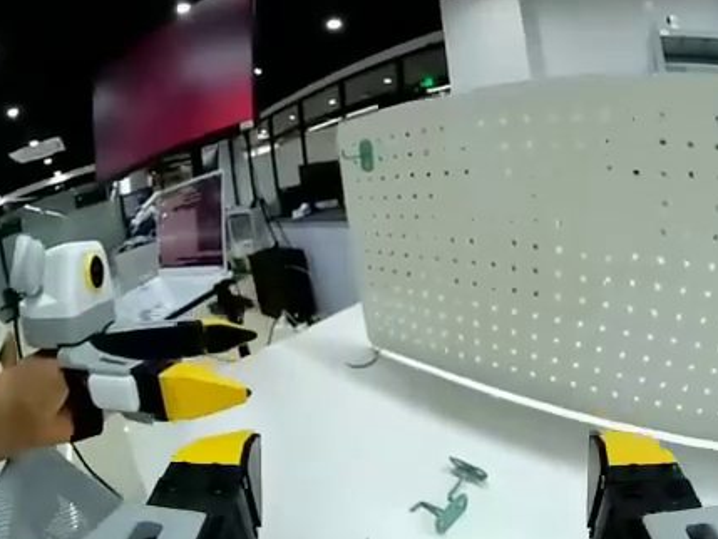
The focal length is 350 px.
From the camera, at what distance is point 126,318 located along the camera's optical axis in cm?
65.7

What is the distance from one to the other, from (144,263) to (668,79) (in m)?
4.289

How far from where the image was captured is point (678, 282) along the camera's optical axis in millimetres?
212

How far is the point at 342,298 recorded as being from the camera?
8.595 feet

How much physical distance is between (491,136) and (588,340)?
23.3 centimetres

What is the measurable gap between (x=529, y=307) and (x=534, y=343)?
45 mm

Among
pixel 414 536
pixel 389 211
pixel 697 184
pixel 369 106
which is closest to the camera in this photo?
pixel 697 184

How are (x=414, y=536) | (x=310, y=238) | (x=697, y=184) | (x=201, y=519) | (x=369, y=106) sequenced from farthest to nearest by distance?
1. (x=369, y=106)
2. (x=310, y=238)
3. (x=414, y=536)
4. (x=697, y=184)
5. (x=201, y=519)

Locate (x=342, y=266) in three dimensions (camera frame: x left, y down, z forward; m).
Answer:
(0.120, -0.018, 2.525)

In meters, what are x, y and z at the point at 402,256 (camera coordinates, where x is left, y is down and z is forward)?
(-0.058, -0.017, 0.470)

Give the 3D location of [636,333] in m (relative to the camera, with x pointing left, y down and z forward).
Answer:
(-0.259, 0.062, 0.254)

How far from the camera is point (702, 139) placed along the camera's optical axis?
0.540 ft

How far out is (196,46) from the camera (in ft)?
1.966

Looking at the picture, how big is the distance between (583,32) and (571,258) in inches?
107.73

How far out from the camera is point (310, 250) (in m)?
2.683

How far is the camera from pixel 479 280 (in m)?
0.386

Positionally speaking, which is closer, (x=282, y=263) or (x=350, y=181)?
(x=350, y=181)

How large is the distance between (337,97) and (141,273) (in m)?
3.335

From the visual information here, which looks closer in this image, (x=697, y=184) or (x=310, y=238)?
(x=697, y=184)

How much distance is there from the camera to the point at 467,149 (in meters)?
0.346

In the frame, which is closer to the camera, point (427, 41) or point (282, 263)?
point (282, 263)

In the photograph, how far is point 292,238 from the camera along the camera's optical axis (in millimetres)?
2810

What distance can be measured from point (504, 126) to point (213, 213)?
0.687m
